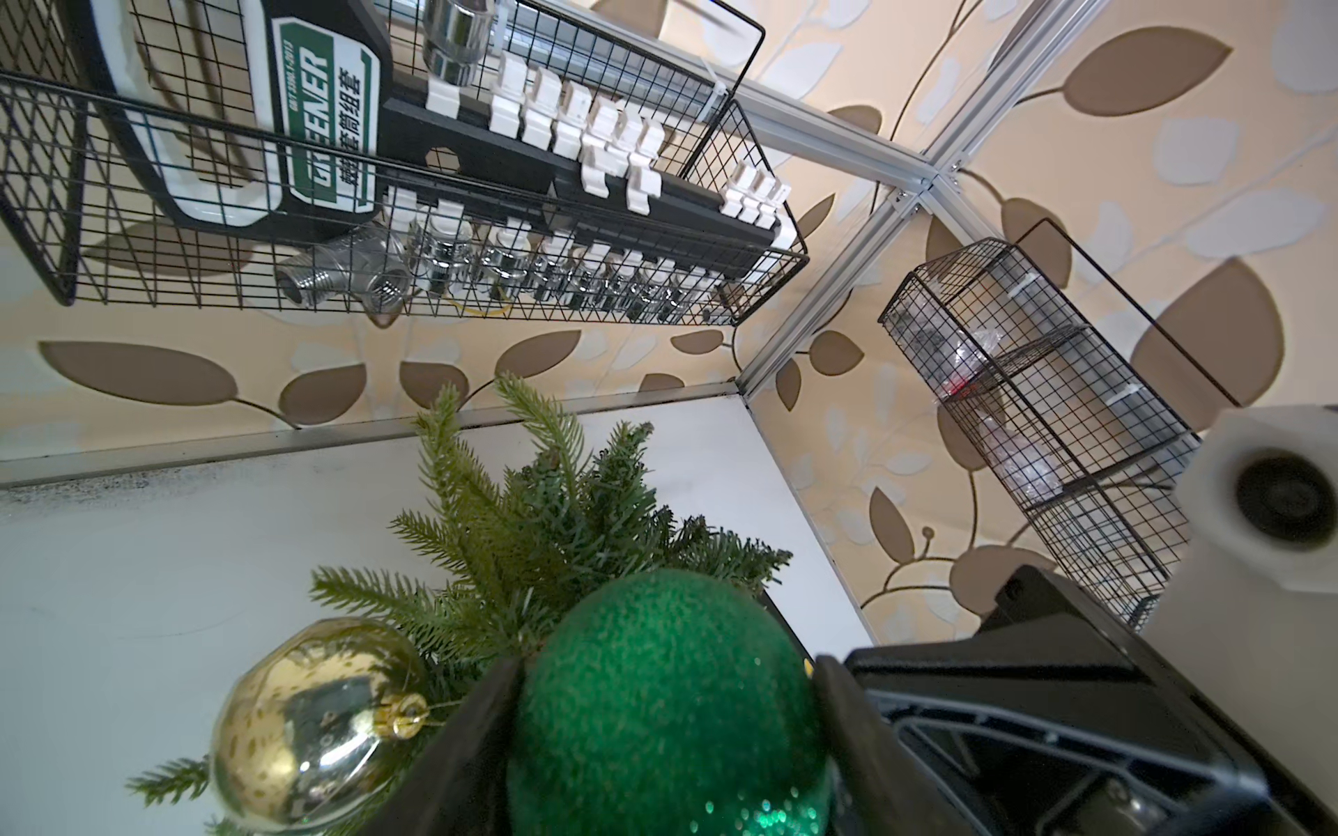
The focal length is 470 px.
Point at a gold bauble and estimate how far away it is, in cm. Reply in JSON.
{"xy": [323, 712], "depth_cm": 14.0}
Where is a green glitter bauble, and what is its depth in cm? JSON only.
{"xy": [666, 715], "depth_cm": 7.0}
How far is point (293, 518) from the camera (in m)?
0.447
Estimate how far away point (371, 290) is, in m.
0.222
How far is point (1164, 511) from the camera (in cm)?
45.0
